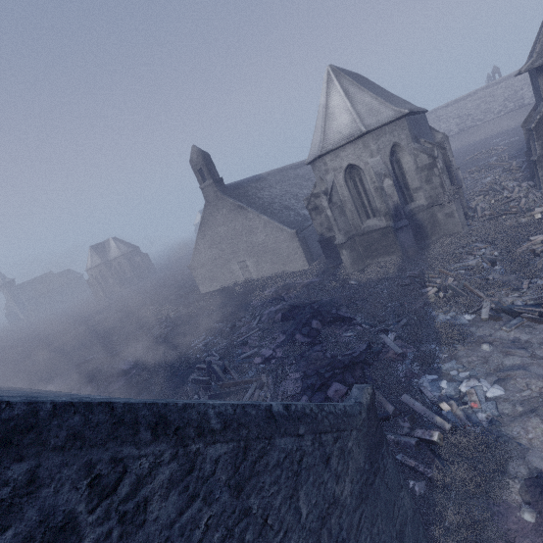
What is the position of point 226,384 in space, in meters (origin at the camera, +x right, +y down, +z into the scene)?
(-1.77, 4.43, 12.61)

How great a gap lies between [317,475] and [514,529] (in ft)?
14.5

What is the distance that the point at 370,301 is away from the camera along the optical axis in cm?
1453

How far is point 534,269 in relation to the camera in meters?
11.7

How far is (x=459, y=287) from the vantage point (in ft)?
40.8

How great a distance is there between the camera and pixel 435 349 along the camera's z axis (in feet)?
31.9

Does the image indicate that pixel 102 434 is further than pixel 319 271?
No

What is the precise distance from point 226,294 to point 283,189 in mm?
12477

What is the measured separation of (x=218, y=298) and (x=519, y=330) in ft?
74.6

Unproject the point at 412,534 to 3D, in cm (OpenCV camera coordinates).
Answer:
(215, 400, 501)

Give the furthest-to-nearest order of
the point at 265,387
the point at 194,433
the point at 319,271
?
the point at 319,271 > the point at 265,387 > the point at 194,433

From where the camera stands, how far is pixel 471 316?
36.3 ft

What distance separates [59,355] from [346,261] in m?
32.9

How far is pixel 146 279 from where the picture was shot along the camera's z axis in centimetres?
7373

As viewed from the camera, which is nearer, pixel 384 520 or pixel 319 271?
pixel 384 520

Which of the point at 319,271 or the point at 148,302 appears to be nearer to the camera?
the point at 319,271

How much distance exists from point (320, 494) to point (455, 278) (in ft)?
40.7

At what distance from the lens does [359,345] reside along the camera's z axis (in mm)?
11684

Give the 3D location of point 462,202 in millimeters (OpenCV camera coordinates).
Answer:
(12082, -4432, 19777)

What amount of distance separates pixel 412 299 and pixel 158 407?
13089 mm

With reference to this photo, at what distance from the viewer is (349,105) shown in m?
17.4

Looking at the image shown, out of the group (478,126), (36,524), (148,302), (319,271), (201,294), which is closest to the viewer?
(36,524)

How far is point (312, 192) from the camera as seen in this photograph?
21198 mm
